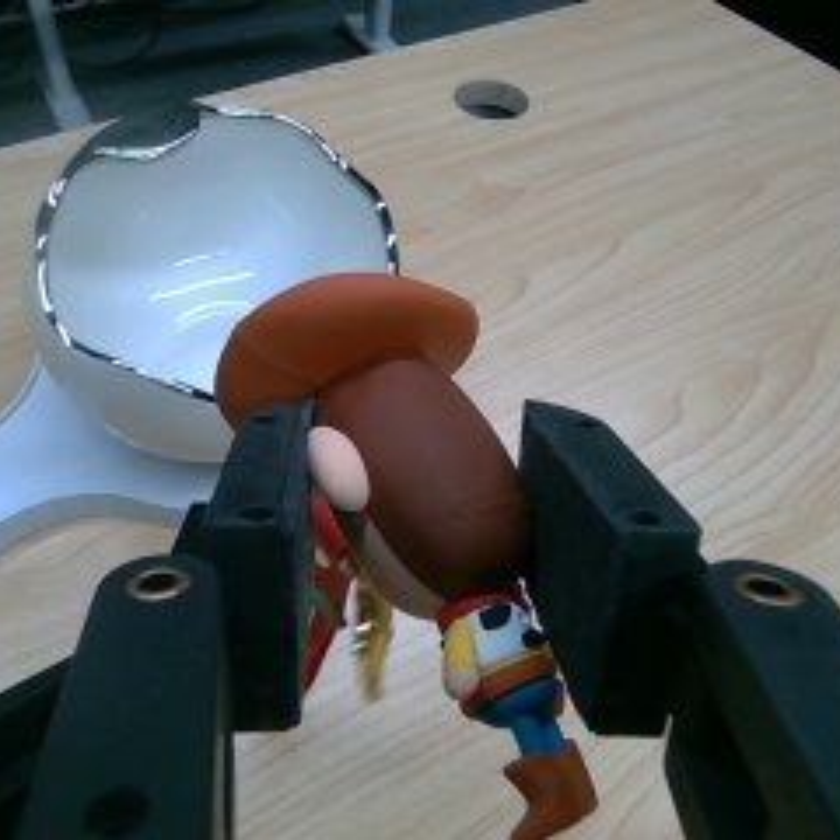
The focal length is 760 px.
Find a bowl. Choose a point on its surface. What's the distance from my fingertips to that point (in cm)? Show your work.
Where the fingertips would meet: at (408, 471), depth ≈ 11.4 cm
Bowl: at (211, 208), depth ≈ 31.3 cm
Ahead = object depth - fingertip depth = 31.3 - 11.4 = 19.9 cm
Right of the fingertips ≈ -6.4 cm
Down from the fingertips ≈ -9.5 cm
Total distance = √(ahead² + right² + down²) = √(19.9² + (-6.4)² + (-9.5)²) = 23.0 cm
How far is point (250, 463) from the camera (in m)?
0.086
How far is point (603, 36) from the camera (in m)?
0.560
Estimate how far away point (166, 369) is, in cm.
30.8
